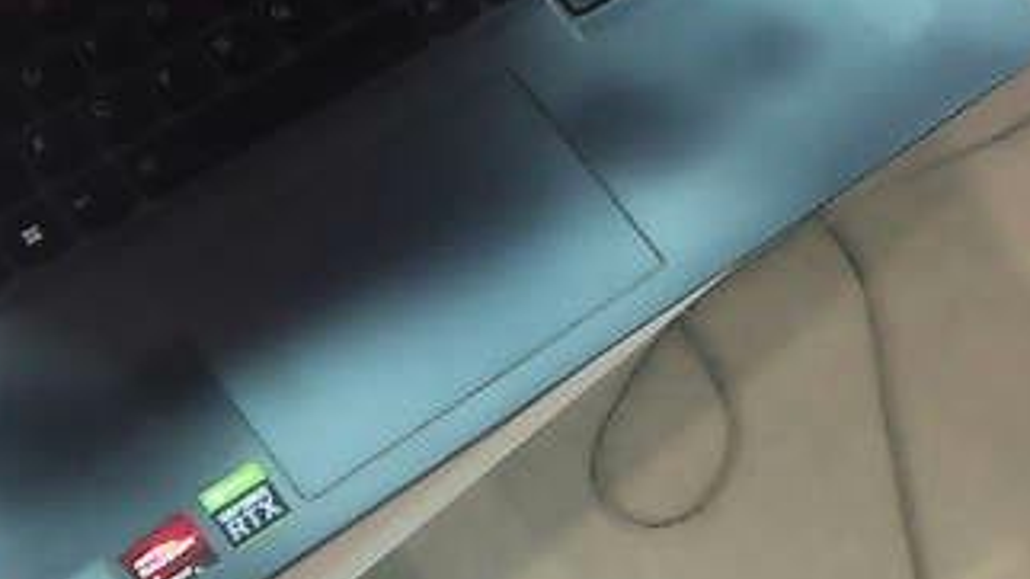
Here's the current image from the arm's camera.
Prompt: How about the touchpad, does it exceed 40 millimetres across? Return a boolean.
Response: True

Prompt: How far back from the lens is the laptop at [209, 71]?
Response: 414 millimetres.

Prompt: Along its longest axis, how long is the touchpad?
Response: 117 millimetres.

